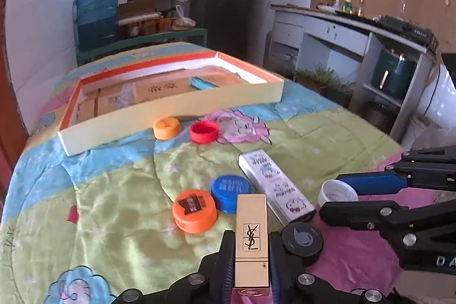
Do you know how wide the red cap @ (x=204, y=132) is? Answer in a sentence.
Answer:
My estimate is 30 millimeters.
Which is closer to the camera if you compare the shallow orange-rimmed tray @ (x=173, y=113) and the orange cap @ (x=194, y=211)? Answer in a sentence.
Answer:
Pretty sure it's the orange cap.
Is it the black cap @ (x=302, y=239) or the white cartoon box @ (x=275, y=184) that's farther from the camera? Answer in a sentence.
Answer:
I'd go with the white cartoon box.
What is the distance between the blue cap @ (x=230, y=187) and the black cap @ (x=302, y=239), measured point to point? Tell me briefly.
Answer:
Looks like 61 millimeters.
